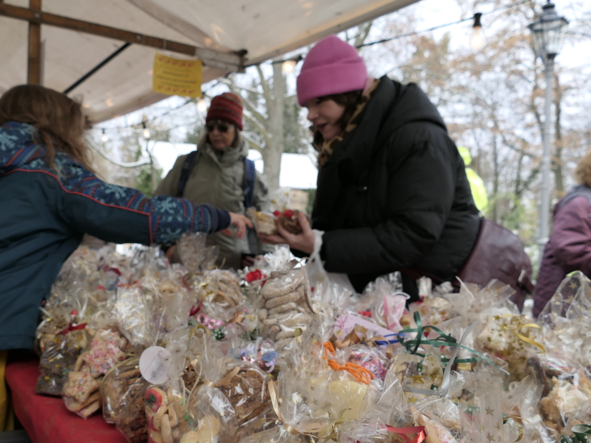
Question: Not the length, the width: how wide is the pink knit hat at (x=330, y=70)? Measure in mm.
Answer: about 193 millimeters

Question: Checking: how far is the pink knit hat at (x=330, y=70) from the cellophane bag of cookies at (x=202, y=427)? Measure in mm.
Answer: about 1123 millimeters

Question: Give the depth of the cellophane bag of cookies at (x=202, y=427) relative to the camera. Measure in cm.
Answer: about 75.0 centimeters

